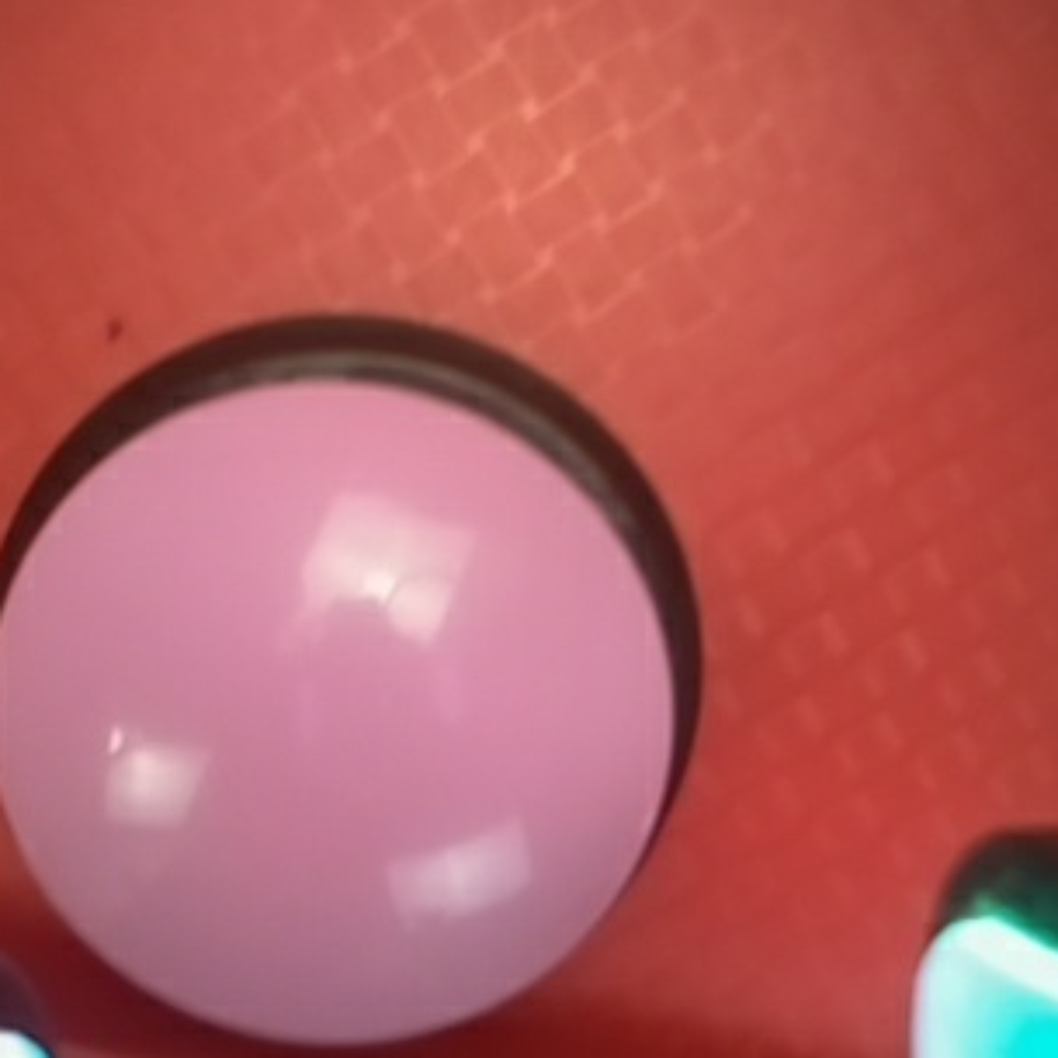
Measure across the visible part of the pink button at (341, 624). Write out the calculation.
Actual size ~ 8.1 cm
Opposite edges: (341, 317), (341, 1045)
Apparent size = 1045 - 317 = 728 px
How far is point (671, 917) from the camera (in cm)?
15.8
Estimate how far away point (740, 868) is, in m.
0.158
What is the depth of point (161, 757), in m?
0.116
